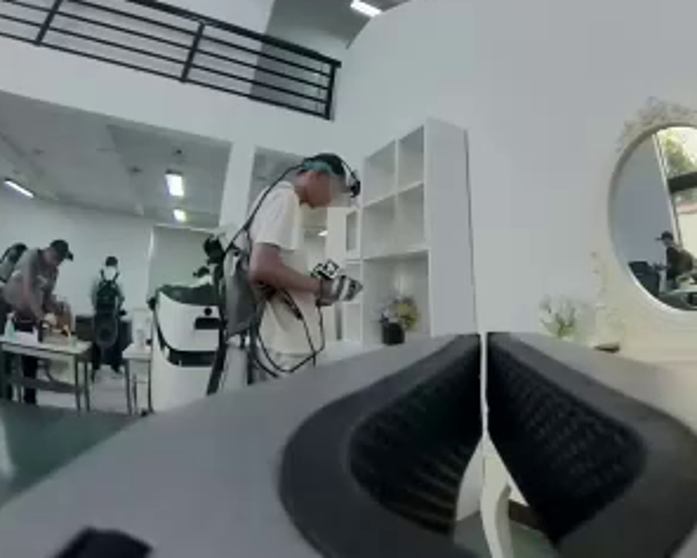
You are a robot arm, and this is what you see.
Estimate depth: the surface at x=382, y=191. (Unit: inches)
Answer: Roughly 85.9 in.
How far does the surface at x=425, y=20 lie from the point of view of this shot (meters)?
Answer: The surface at x=425, y=20 sits about 2.092 m away.
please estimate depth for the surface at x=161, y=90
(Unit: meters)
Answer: Close to 3.111 m.
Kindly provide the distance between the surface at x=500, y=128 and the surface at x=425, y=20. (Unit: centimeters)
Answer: It's about 140.3 cm.
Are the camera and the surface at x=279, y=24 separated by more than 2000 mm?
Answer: Yes.
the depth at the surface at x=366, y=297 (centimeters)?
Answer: Around 223.0 cm.
